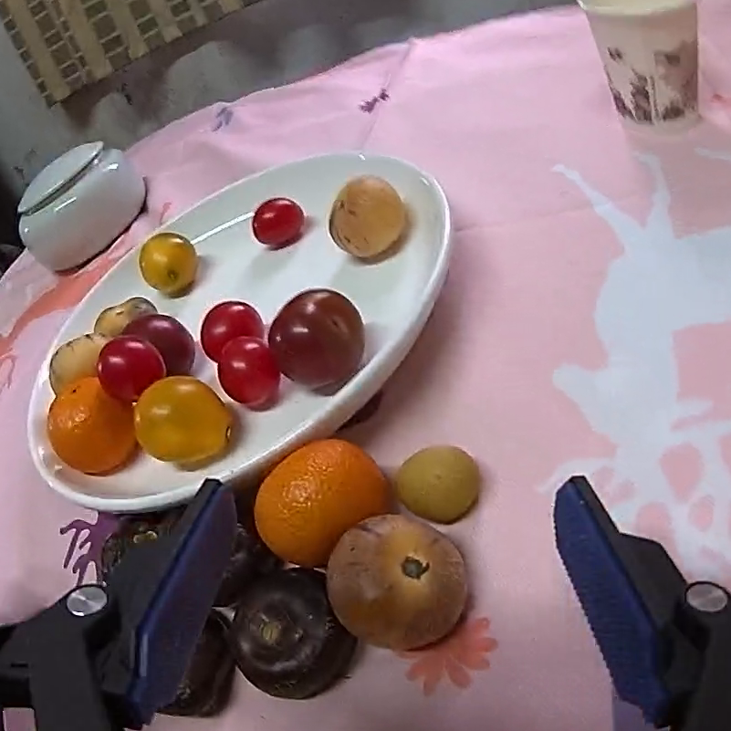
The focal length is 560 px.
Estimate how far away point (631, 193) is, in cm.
26.5
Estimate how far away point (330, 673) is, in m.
0.150
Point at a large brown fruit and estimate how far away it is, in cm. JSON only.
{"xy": [397, 577], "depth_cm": 14.7}
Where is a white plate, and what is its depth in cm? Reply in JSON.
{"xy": [397, 288], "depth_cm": 27.0}
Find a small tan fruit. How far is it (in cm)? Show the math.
Position in the image: (367, 218)
Edges: (345, 251), (390, 184)
Apparent size = √((390 - 345)² + (251 - 184)²) = 81 px
Actual size ≈ 4.1 cm
Distance from the camera = focal length · actual size / apparent size = 560 · 4.1 / 81 = 28.3 cm
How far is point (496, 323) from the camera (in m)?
0.240
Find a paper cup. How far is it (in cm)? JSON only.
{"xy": [645, 21], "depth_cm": 23.7}
